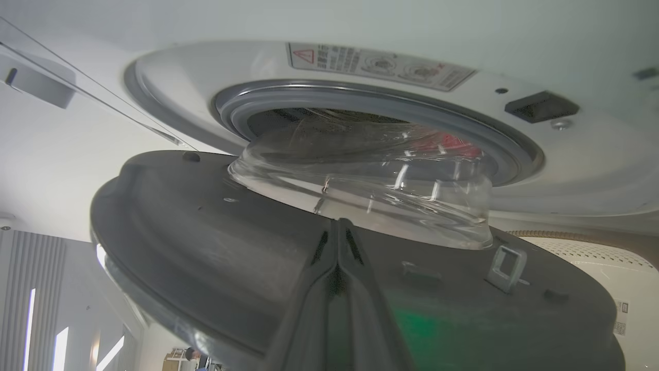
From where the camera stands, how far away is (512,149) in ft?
0.470
